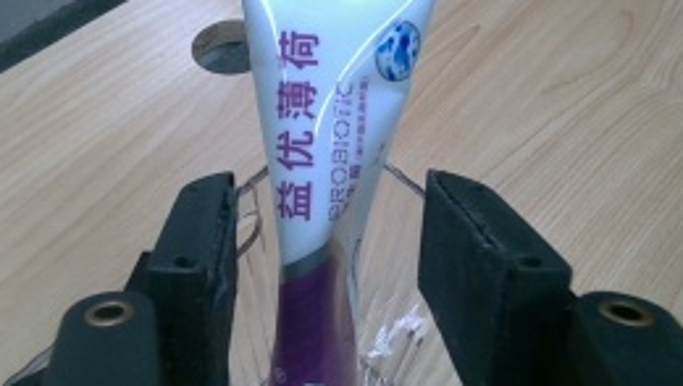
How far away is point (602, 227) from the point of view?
10.84 inches

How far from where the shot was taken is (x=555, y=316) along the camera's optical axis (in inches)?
3.06

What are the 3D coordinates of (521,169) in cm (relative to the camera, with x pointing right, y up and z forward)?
(8.7, 1.2, 29.3)

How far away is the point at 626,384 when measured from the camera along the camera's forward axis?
0.199ft

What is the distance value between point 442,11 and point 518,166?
0.12 meters

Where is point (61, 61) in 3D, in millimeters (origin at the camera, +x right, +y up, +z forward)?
(-166, 78, 320)

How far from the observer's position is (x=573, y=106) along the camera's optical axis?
1.050 feet

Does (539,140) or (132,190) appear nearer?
(132,190)

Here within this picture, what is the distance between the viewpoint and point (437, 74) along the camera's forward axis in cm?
33.0

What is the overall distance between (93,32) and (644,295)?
32.5cm

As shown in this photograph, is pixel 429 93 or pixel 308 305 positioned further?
pixel 429 93

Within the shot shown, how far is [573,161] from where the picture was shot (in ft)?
0.97

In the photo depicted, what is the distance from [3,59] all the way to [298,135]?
53.26 inches

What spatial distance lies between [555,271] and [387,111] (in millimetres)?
33

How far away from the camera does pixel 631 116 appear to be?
0.32m

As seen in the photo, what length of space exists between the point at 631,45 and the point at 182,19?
0.27 metres

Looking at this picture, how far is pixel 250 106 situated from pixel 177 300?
0.25m

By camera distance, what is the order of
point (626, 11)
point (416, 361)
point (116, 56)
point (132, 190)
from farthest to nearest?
1. point (626, 11)
2. point (116, 56)
3. point (132, 190)
4. point (416, 361)

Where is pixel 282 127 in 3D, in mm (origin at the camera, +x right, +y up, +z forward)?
(-9, 10, 86)

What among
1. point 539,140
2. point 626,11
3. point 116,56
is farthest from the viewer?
point 626,11

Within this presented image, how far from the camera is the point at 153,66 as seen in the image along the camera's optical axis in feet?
1.05

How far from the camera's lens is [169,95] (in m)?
0.31

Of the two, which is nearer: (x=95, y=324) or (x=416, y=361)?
(x=95, y=324)
